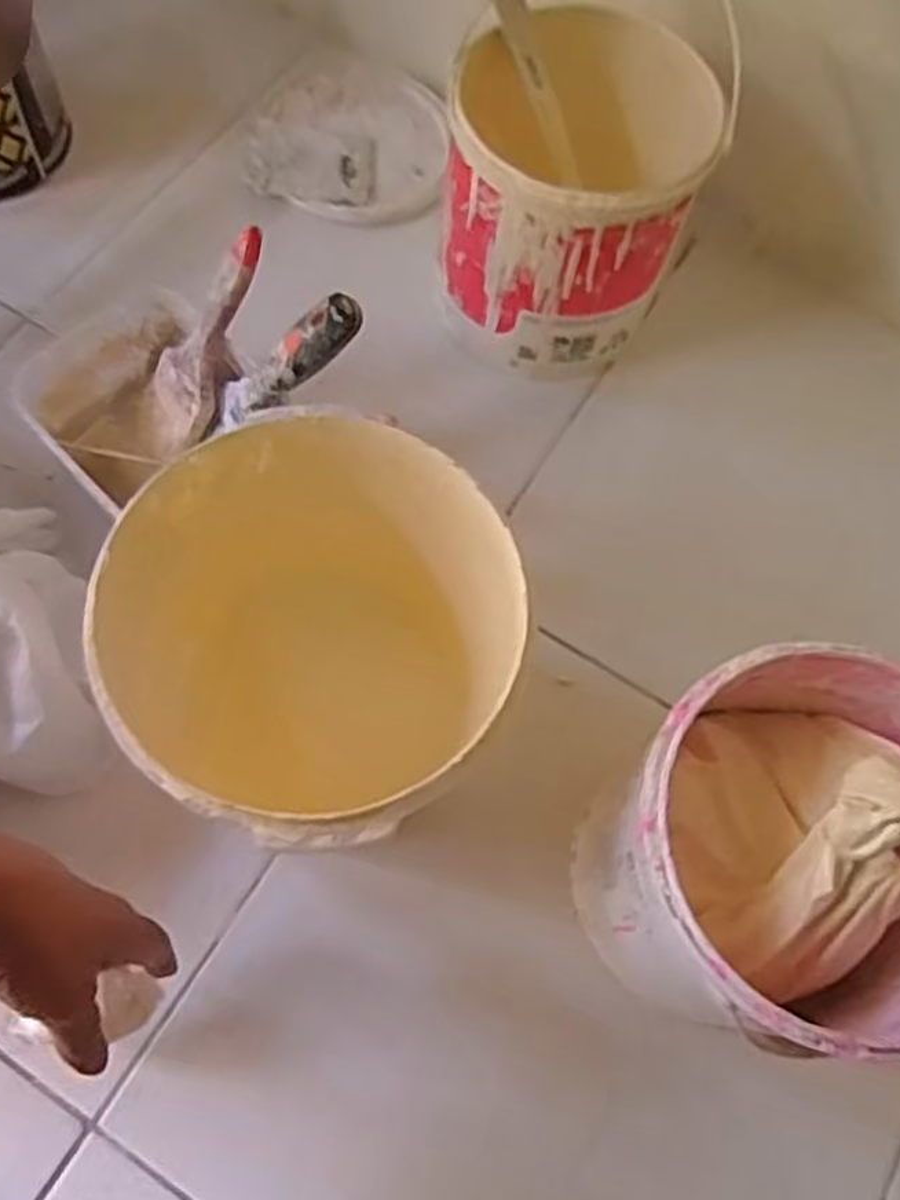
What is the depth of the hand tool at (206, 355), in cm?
61.7
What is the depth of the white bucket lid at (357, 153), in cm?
79.8
